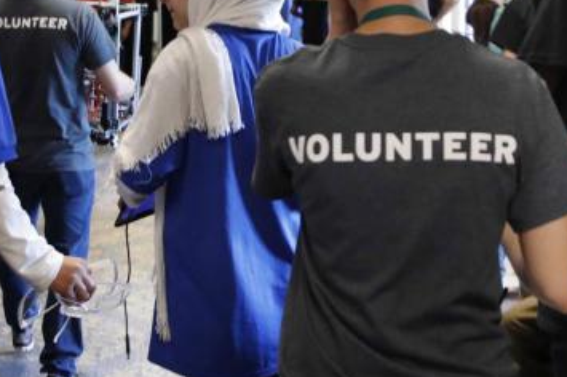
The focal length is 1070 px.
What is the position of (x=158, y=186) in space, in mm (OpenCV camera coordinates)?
(-252, -5, 2199)

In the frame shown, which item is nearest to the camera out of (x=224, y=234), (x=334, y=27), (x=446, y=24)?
(x=334, y=27)

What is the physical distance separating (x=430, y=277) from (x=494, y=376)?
0.52ft

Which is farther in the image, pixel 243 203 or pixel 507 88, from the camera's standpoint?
pixel 243 203

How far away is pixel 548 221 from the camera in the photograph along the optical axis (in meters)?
1.32

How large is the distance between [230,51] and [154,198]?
36cm

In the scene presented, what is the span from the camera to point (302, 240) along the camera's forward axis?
1431mm

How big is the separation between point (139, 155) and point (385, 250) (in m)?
0.95

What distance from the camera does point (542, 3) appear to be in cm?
189

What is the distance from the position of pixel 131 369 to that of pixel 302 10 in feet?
27.1

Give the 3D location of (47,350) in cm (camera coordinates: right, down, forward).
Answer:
(-85, 58, 396)

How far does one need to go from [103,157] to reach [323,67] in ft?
30.5

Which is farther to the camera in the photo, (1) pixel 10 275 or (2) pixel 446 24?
(2) pixel 446 24

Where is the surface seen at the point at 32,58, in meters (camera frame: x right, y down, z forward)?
(-0.91, -0.48, 3.97)

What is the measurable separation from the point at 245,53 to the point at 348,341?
3.37 ft

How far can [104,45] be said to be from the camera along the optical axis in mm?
4098

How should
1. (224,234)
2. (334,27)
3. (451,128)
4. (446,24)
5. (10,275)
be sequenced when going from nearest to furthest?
(451,128)
(334,27)
(224,234)
(10,275)
(446,24)

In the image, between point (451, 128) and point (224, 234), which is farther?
point (224, 234)

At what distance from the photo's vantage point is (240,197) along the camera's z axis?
2163mm

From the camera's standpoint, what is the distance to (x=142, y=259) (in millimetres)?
6412

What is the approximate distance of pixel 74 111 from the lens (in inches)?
159

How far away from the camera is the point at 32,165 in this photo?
393 cm

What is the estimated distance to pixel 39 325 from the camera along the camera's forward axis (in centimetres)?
483
